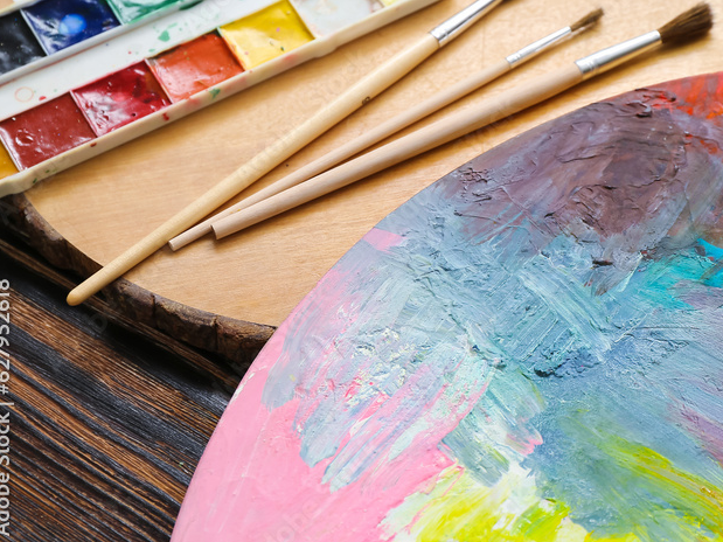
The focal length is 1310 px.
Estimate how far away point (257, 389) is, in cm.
36.5
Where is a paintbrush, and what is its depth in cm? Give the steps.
Position in the image: (473, 119)
Opposite edges: (214, 228), (711, 18)
Apparent size = √((711 − 214)² + (228 − 18)²) = 540 px
Physical size ≈ 18.1 cm
Depth = focal length × physical size ÷ apparent size = 1310 × 18.1 ÷ 540 = 43.9 cm
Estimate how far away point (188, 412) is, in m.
0.434
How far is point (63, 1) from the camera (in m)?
0.456
